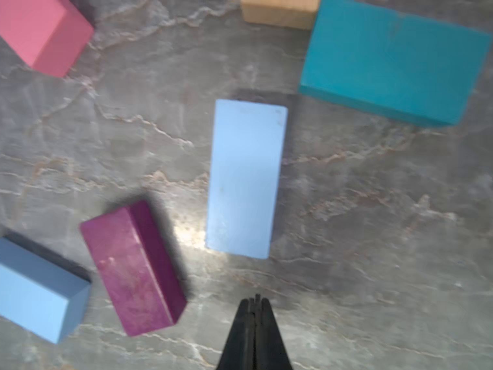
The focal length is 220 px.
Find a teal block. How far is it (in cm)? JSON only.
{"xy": [391, 64], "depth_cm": 8.0}
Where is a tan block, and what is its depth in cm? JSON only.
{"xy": [294, 14], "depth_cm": 8.4}
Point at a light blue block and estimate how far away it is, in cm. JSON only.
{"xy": [13, 281], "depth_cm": 11.3}
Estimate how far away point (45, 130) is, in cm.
11.3
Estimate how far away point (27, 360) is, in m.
0.14
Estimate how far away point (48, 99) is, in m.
0.11
